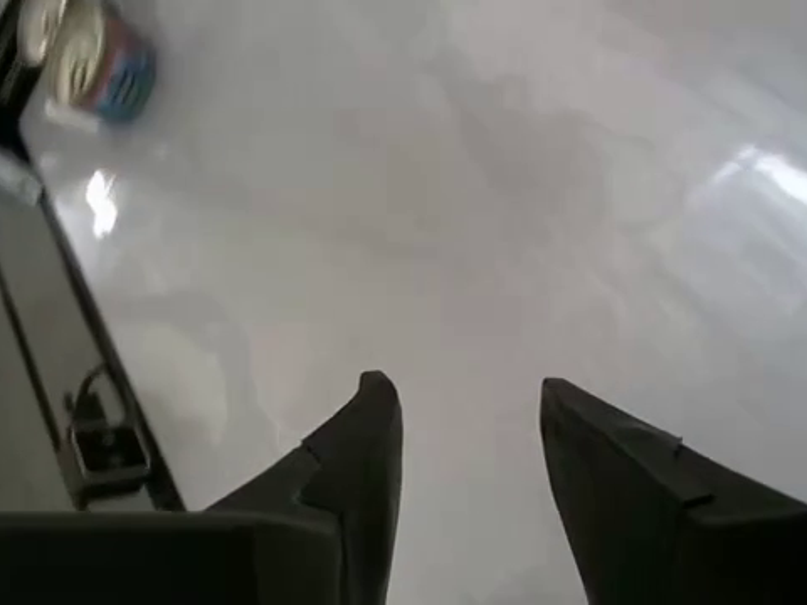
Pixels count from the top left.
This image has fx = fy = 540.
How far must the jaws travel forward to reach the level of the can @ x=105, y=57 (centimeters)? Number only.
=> 34.6
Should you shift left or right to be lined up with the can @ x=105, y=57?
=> left
